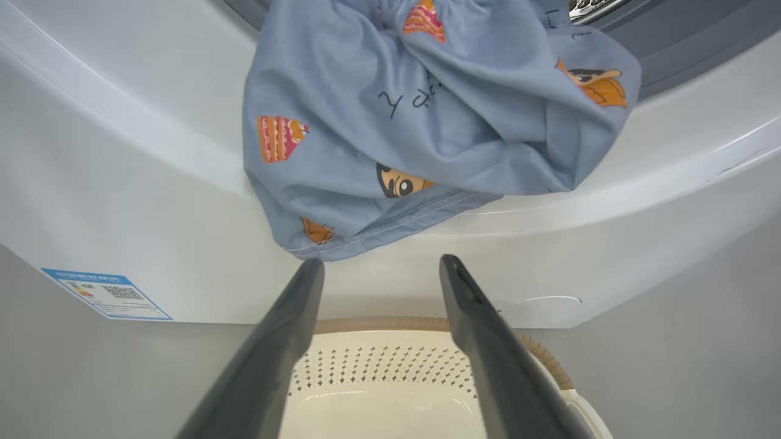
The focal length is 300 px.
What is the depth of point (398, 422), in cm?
32.2
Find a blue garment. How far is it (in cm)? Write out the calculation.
Location: (432, 105)
Edge pixels: (243, 130), (620, 130)
Span in the image = 620 - 243 = 377 px
Physical span ~ 15.6 cm
Depth = focal length * physical span / span in the image = 300 * 15.6 / 377 = 12.4 cm
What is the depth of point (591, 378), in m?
0.382
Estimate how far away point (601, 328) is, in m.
0.431
